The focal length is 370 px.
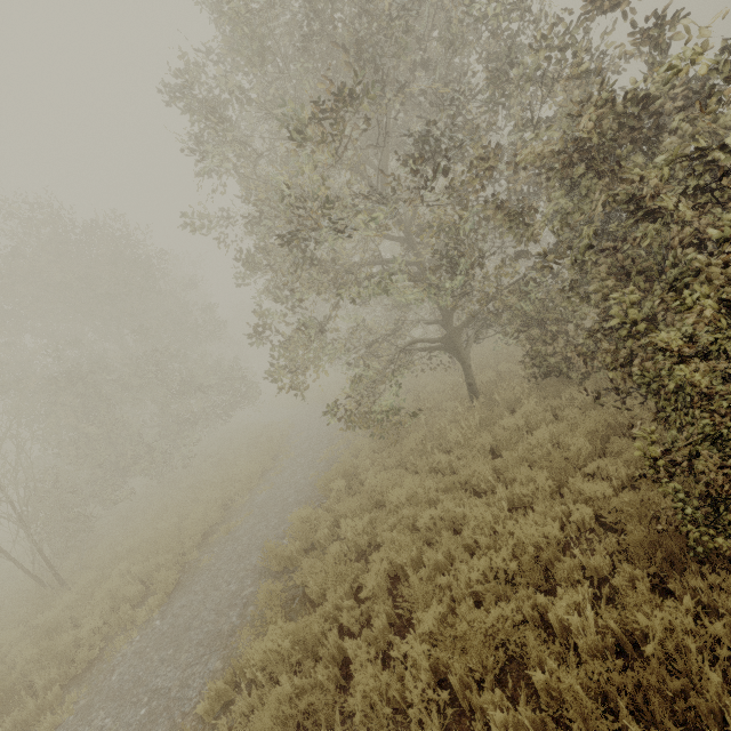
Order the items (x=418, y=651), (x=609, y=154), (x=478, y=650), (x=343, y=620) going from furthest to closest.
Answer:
(x=343, y=620) > (x=609, y=154) > (x=418, y=651) > (x=478, y=650)

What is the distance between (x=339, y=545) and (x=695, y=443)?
606cm

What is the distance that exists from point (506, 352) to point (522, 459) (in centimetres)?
713

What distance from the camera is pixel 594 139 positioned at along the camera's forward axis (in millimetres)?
4148

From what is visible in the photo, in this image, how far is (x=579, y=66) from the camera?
491 centimetres

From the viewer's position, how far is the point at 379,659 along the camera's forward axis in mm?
4277

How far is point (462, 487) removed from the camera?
7191 mm

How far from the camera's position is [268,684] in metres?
4.77

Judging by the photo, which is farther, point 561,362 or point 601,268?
point 561,362

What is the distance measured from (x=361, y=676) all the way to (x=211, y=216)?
371 inches

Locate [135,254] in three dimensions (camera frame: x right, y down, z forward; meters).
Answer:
(-12.06, -5.84, 19.16)

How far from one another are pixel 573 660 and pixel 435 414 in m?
8.10

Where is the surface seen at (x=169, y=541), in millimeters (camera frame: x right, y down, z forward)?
(-5364, 4832, 10008)

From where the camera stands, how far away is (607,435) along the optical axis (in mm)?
6789

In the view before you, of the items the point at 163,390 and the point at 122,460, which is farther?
the point at 163,390

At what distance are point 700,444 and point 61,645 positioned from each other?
11.0 m

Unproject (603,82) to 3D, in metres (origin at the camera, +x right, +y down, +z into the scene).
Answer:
(2.60, -3.09, 4.00)

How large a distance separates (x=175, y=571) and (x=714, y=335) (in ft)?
34.8

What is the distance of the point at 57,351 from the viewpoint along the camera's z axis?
14555 mm

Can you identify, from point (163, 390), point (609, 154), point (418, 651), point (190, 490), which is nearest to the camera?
point (418, 651)

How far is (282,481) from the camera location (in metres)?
12.4

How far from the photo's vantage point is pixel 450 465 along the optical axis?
27.2 feet

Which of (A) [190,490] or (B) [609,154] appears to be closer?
(B) [609,154]
